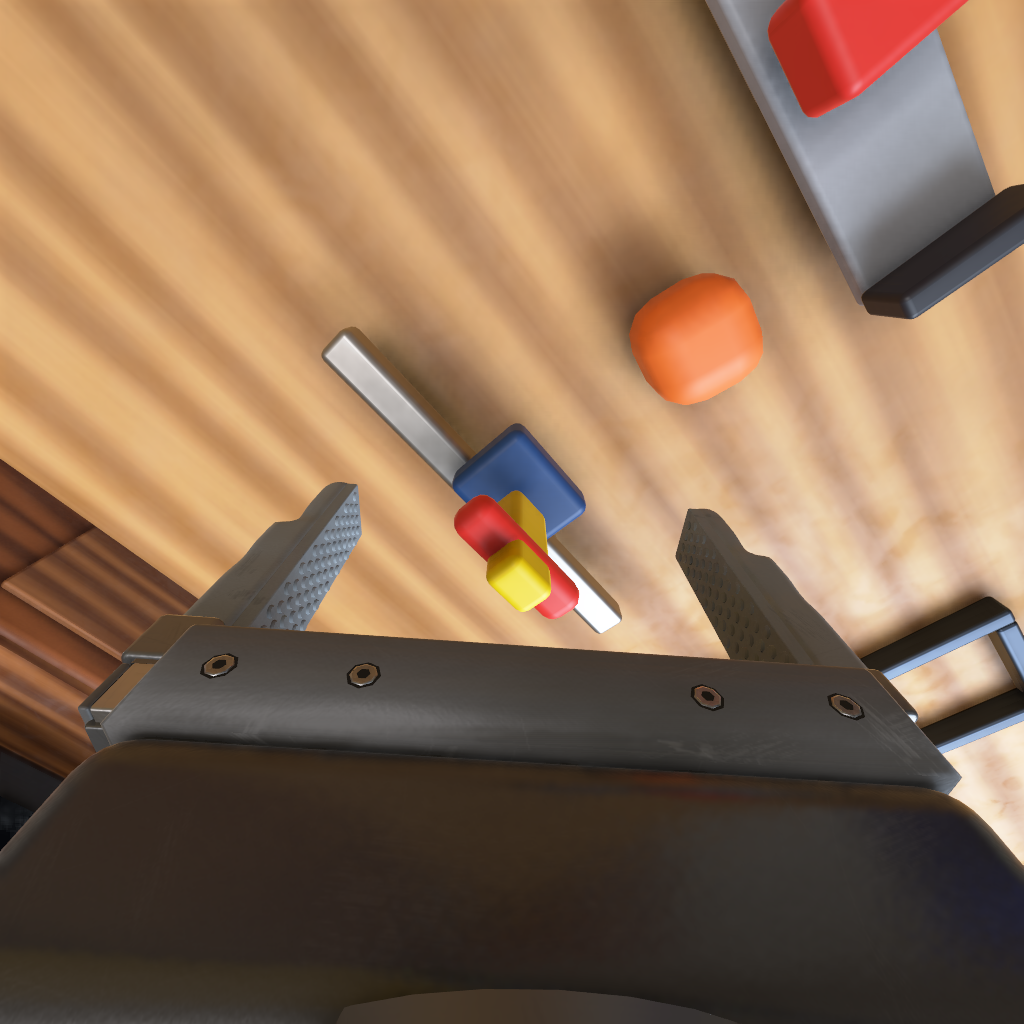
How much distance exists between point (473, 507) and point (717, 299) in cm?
13.6

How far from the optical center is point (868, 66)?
0.460 ft

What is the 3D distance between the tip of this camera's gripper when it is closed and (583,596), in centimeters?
12.7

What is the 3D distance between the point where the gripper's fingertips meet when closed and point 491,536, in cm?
1.3

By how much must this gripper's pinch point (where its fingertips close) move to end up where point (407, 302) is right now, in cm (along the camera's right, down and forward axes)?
(-5.8, -11.2, 8.2)

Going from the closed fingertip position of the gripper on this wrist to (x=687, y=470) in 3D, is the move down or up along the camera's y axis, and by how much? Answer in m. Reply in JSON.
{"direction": "up", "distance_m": 0.028}

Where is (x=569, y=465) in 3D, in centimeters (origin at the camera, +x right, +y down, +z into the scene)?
(3.5, -2.8, 28.5)

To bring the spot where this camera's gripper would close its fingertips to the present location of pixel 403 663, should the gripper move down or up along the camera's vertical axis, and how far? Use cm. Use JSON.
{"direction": "down", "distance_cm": 2.0}

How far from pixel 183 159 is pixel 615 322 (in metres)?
0.219

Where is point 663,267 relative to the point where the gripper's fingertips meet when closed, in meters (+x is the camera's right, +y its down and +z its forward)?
(0.072, -0.126, 0.073)

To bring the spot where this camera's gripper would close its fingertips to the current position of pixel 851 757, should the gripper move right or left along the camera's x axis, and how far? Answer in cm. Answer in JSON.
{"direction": "right", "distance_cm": 4.1}

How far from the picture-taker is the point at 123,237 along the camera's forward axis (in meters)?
0.235

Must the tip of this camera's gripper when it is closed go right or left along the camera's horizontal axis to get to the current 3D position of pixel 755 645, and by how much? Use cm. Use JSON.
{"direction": "right", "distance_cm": 5.4}

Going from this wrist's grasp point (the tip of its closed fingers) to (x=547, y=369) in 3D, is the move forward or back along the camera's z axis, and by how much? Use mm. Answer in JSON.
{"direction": "forward", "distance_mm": 96}

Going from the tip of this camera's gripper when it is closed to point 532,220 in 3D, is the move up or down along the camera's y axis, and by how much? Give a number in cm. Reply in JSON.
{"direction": "up", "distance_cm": 14.4}

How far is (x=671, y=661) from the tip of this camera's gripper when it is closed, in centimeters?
9.3

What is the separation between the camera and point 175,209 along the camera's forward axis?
0.752 feet

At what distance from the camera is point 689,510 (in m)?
0.159

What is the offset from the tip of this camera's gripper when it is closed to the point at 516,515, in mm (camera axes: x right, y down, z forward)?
(-2, -2, 23)

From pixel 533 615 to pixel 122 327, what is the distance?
0.969ft
